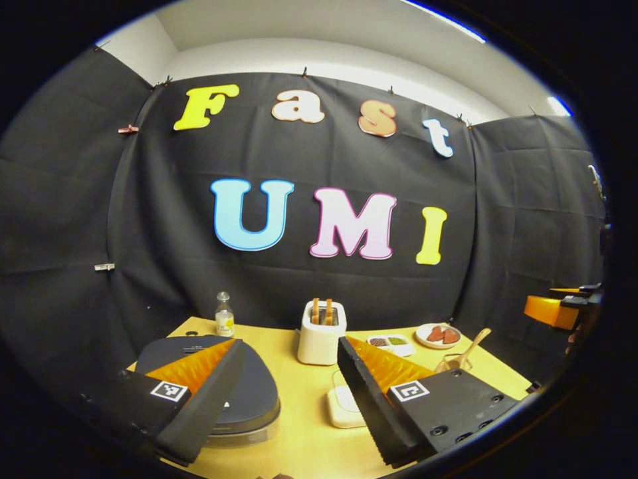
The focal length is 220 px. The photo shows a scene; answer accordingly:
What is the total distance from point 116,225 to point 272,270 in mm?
767

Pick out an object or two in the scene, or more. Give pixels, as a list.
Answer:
- rice cooker (255, 399)

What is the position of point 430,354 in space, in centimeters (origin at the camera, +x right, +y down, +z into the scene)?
(38.9, 42.6, 53.9)

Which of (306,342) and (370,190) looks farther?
(370,190)

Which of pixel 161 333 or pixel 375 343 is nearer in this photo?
pixel 375 343

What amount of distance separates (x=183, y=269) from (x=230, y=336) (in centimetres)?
36.0

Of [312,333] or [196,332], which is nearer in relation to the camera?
[312,333]

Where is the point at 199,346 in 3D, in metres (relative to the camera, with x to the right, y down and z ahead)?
(-0.223, 0.235, 0.312)

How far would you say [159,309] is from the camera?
0.708m

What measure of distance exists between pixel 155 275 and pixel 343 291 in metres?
0.825

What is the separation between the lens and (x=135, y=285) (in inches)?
26.11

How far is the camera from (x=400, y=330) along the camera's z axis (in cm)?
75.3

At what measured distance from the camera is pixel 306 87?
0.788 m

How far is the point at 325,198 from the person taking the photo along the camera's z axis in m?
0.816

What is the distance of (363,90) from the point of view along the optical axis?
2.636 ft

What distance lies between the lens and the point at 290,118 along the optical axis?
790 millimetres

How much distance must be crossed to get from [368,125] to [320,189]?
1.406 ft

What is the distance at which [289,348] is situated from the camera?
62.1 centimetres
